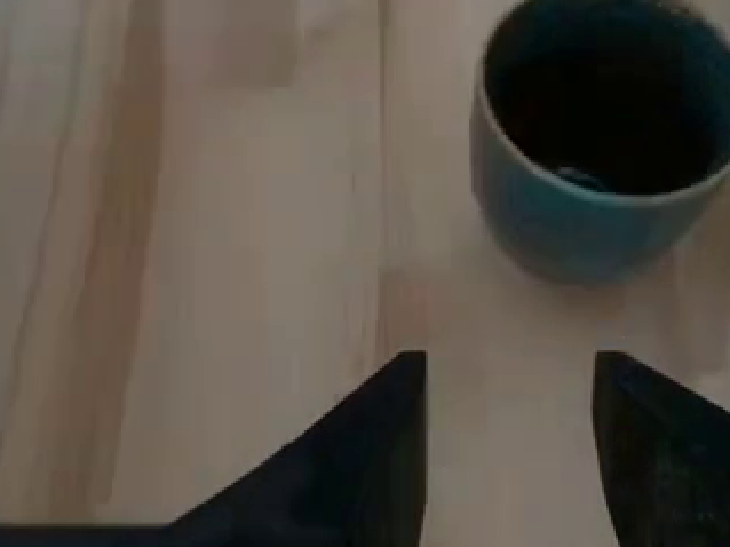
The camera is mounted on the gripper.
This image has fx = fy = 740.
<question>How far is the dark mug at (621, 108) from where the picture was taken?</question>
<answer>The camera is 32.1 cm from the dark mug at (621, 108).</answer>
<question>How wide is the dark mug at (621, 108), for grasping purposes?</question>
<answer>Best guess: 10.0 cm.</answer>
